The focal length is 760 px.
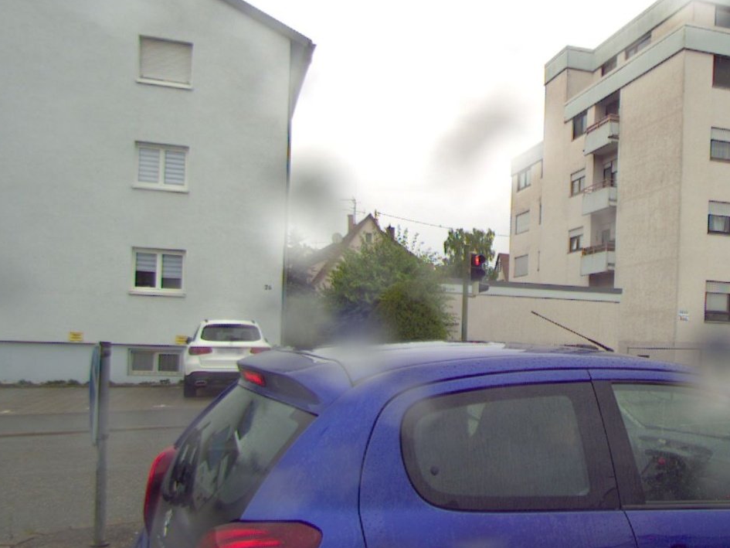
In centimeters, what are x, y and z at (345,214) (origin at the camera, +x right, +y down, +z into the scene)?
(-148, -505, 7022)

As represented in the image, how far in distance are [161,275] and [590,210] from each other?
67.5 ft

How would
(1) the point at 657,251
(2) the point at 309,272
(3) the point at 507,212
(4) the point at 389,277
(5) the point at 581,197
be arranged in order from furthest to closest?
(2) the point at 309,272 > (3) the point at 507,212 > (5) the point at 581,197 > (1) the point at 657,251 > (4) the point at 389,277

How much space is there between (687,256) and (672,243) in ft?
2.56

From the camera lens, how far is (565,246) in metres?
37.7

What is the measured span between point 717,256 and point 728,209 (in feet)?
6.21

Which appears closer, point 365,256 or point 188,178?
point 365,256

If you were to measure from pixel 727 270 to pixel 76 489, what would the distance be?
2347 centimetres

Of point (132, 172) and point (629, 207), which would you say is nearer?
point (132, 172)

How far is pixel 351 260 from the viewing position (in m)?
18.2

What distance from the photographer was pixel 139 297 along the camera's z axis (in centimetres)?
2085

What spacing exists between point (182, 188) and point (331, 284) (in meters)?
5.16

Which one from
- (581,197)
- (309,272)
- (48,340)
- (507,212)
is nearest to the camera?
(48,340)

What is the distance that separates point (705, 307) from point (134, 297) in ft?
67.2

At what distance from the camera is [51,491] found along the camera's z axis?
788 inches

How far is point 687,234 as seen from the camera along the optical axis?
91.9 ft

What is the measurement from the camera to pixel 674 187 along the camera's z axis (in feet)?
92.2

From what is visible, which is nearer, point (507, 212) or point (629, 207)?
point (629, 207)

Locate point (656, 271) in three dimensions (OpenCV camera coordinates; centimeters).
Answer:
(1157, -16, 2894)

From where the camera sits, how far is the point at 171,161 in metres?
21.4

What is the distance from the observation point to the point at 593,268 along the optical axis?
116 ft

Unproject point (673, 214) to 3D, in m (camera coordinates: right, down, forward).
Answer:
(11.85, -2.27, 28.04)

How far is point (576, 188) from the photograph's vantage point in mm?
36652
